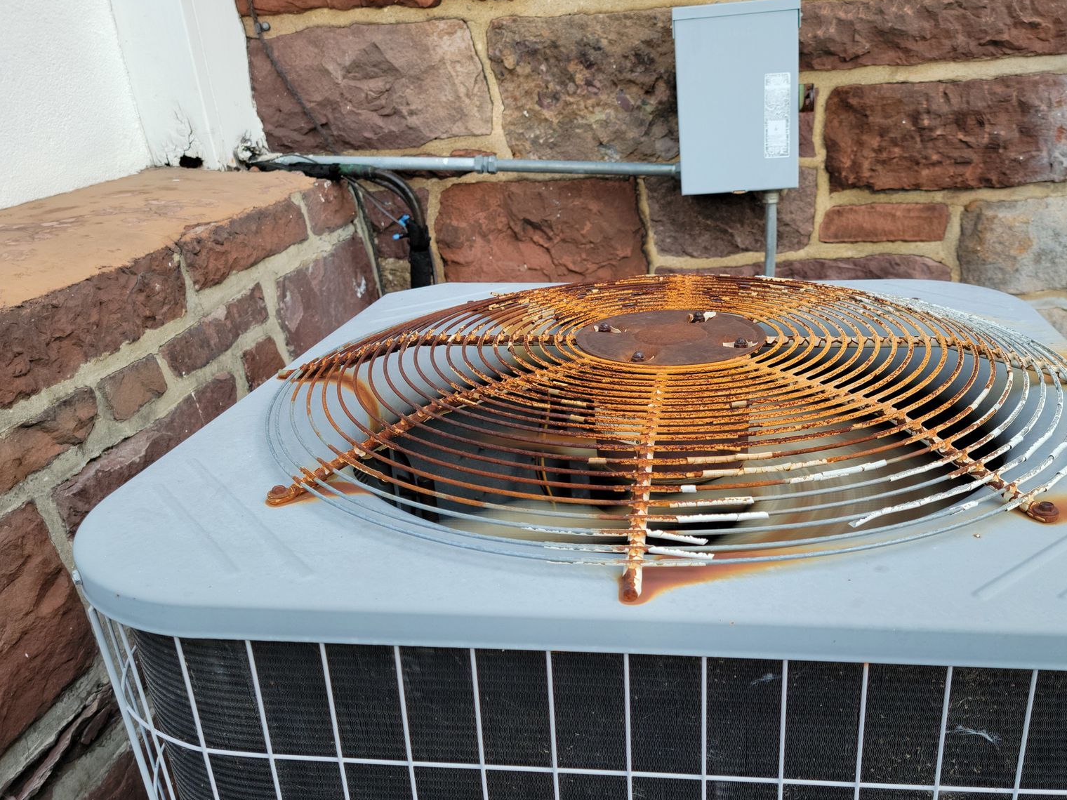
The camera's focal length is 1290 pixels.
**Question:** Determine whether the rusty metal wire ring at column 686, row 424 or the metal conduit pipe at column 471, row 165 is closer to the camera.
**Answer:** The rusty metal wire ring

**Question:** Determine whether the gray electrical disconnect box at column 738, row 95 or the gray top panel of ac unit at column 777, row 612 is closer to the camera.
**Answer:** The gray top panel of ac unit

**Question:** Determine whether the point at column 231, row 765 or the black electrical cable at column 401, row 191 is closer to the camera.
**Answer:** The point at column 231, row 765

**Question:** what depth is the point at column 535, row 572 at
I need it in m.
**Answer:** 0.907 metres

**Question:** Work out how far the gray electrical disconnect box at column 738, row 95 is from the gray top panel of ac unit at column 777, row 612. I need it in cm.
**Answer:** 87.5 centimetres

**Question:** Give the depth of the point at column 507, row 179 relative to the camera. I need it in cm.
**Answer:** 170.4 centimetres

